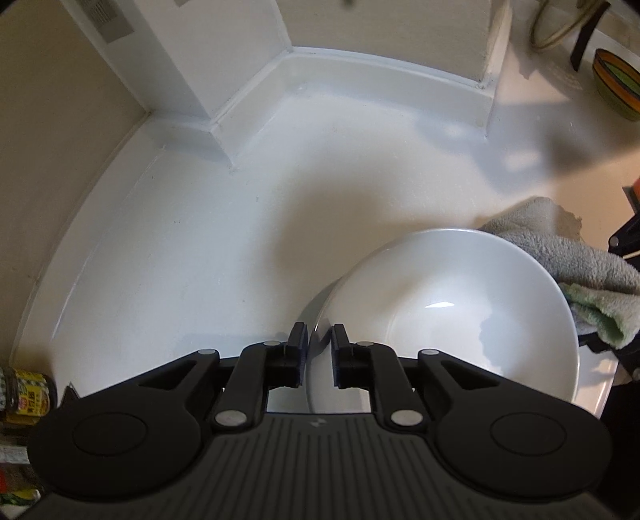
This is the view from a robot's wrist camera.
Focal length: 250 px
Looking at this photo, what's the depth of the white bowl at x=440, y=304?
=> 17.2 centimeters.
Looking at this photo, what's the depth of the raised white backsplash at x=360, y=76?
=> 25.9 centimeters.
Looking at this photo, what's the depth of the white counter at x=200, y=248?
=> 24.4 centimeters.
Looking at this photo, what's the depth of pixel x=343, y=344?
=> 10.5 centimeters.
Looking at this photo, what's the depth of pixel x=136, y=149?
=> 29.4 centimeters.
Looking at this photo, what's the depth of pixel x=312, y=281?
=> 20.8 centimeters.
